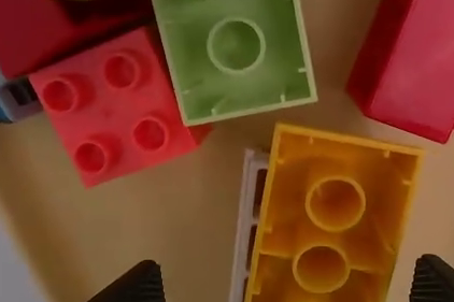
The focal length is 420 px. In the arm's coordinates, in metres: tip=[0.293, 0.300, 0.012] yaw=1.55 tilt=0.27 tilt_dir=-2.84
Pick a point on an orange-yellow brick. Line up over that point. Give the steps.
Orange-yellow brick: at (321, 270)
Going straight down, the gripper lands at: (290, 271)
Error right in the picture ≈ 0.007 m
Error up in the picture ≈ -0.001 m
Picture right, in the arm's axes = (cos(yaw), sin(yaw)) = (cos(1.55), sin(1.55)) = (0.021, 1.000)
Picture up, in the arm's axes = (-sin(yaw), cos(yaw)) = (-1.000, 0.021)
Move = error right * picture right + error up * picture up = 0.007 * (0.021, 1.000) + (-0.001) * (-1.000, 0.021) = (0.001, 0.007) m
New position = tip + move = (0.293, 0.300) + (0.001, 0.007) = (0.294, 0.307) m
Length of the move = sqrt(0.001^2 + 0.007^2) = 0.007 m
Lined up before the move (within 0.02 m)? 0.007 < 0.02, so yes
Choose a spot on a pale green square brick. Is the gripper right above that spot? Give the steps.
Pale green square brick: at (236, 42)
Going straight down, the gripper lands at: (290, 271)
Error right in the picture ≈ -0.014 m
Error up in the picture ≈ 0.053 m
Picture right, in the arm's axes = (cos(yaw), sin(yaw)) = (cos(1.55), sin(1.55)) = (0.021, 1.000)
Picture up, in the arm's axes = (-sin(yaw), cos(yaw)) = (-1.000, 0.021)
Move = error right * picture right + error up * picture up = -0.014 * (0.021, 1.000) + 0.053 * (-1.000, 0.021) = (-0.053, -0.013) m
New position = tip + move = (0.293, 0.300) + (-0.053, -0.013) = (0.240, 0.287) m
Length of the move = sqrt((-0.053)^2 + (-0.013)^2) = 0.055 m
Lined up (within 0.02 m)? 0.055 >= 0.02, so no
